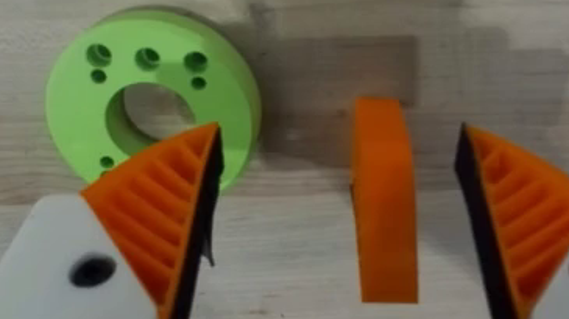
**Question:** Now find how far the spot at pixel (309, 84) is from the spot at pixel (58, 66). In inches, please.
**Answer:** 4.1 inches.

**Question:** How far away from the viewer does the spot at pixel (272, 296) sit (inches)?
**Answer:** 12.4 inches.

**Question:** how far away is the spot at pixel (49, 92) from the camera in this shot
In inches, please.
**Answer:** 9.5 inches.

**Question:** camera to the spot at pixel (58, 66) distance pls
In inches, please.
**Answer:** 9.2 inches.

